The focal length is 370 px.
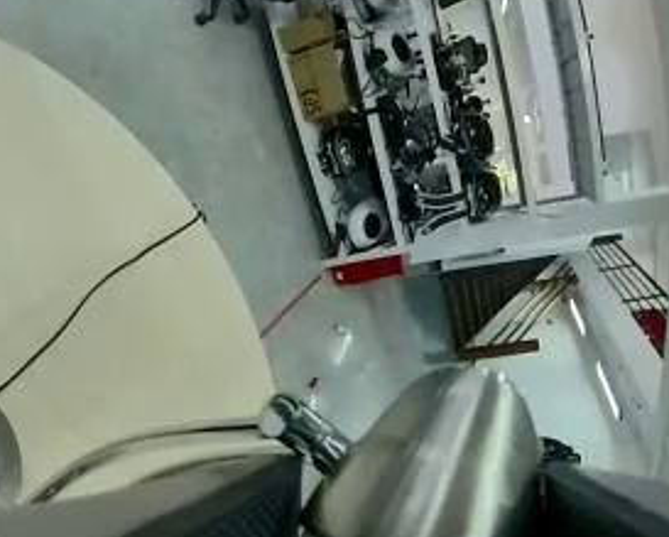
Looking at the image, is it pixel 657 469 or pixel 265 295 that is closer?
pixel 265 295

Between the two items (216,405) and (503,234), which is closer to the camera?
(216,405)

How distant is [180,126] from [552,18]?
95.36 inches

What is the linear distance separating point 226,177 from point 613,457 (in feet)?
17.417

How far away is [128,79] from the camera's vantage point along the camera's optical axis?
4.802 ft

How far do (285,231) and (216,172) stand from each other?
0.602 meters

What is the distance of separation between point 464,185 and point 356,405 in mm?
1829

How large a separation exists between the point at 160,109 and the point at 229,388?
1471 millimetres

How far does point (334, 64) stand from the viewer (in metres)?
2.108

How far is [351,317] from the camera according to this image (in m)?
2.935

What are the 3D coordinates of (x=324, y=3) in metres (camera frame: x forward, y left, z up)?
(2.023, 0.129, 1.610)

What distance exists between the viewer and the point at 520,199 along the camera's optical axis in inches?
96.65

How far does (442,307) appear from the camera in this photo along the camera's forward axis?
539.0 cm

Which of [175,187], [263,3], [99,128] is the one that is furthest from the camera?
[263,3]

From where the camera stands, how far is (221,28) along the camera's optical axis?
6.446 ft

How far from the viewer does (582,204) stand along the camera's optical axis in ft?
7.240

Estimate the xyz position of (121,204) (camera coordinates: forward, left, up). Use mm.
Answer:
(501, 299, 88)

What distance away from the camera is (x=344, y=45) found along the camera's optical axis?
6.919 feet

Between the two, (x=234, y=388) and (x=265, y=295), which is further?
(x=265, y=295)

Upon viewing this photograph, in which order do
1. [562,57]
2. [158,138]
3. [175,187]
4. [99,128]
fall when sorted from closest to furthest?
[99,128]
[175,187]
[158,138]
[562,57]

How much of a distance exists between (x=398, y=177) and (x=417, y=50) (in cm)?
84.7

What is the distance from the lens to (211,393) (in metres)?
0.596

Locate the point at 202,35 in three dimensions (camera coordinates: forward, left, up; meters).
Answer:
(1.837, 0.760, 1.237)
